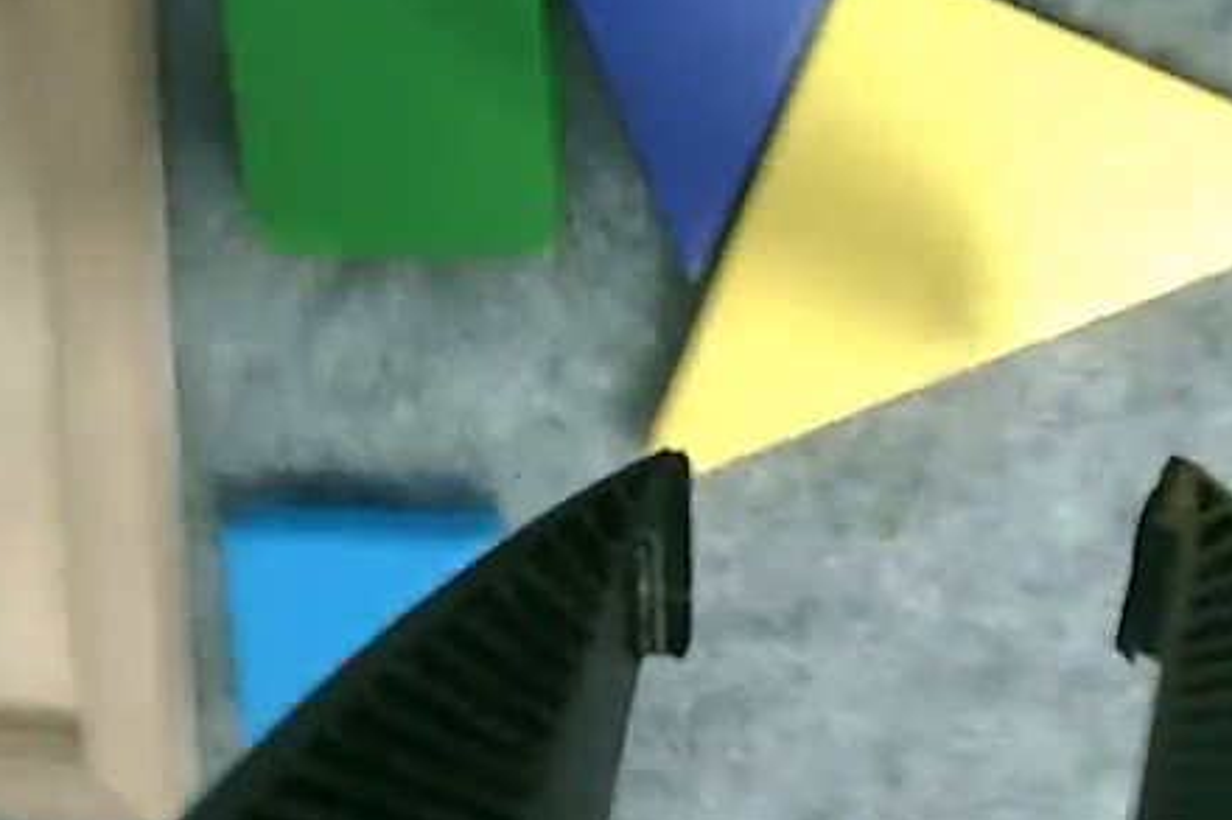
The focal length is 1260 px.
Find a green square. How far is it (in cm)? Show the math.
Pixel: (387, 57)
Endpoints: (236, 102), (552, 93)
Size in the image = sqrt((552 - 236)^2 + (102 - 93)^2) = 316 px
Physical size: about 3.6 cm
Depth = focal length * physical size / size in the image = 1260 * 3.6 / 316 = 14.4 cm
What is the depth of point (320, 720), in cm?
8.5
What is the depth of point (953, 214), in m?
0.147
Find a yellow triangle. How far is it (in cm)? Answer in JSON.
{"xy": [984, 183], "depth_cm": 14.6}
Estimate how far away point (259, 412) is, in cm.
16.4
